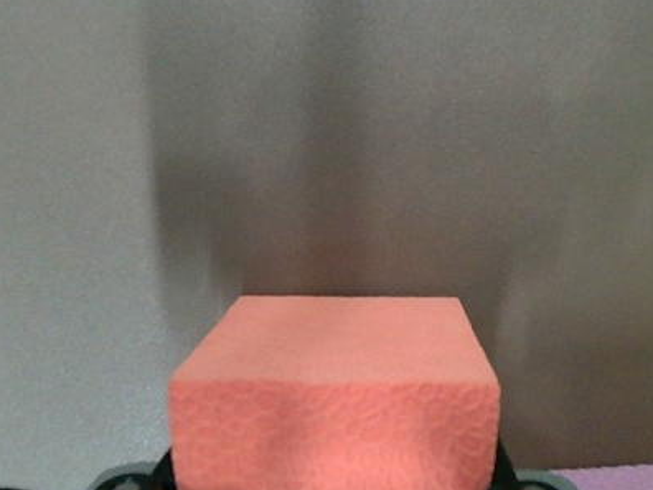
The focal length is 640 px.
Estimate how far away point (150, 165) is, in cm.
16.8
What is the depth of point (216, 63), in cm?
16.6
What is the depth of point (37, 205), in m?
0.17
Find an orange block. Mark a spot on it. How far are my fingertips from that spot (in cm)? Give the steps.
Where the fingertips would meet: at (344, 453), depth: about 16.4 cm
Orange block: at (333, 419), depth: about 11.4 cm
Forward = object depth - fingertip depth = 11.4 - 16.4 = -5.0 cm
Right of the fingertips: about 0.1 cm
Down from the fingertips: about -2.5 cm
Total distance = sqrt(forward^2 + right^2 + down^2) = sqrt((-5.0)^2 + 0.1^2 + (-2.5)^2) = 5.6 cm
